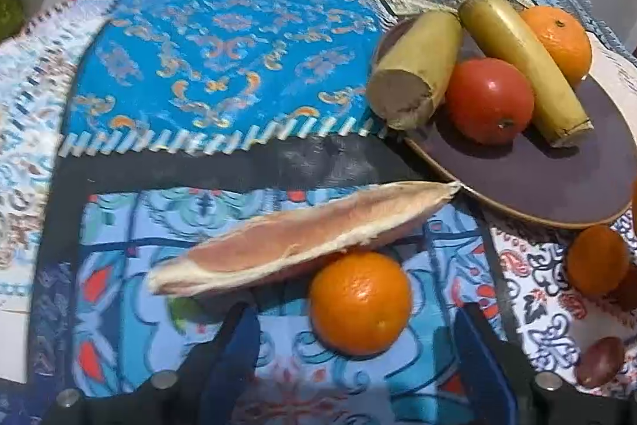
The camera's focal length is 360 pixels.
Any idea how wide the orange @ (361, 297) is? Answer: I'd put it at 0.035 meters.
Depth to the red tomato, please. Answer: Roughly 0.164 meters from the viewpoint.
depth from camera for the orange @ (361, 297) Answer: 0.113 meters from the camera.
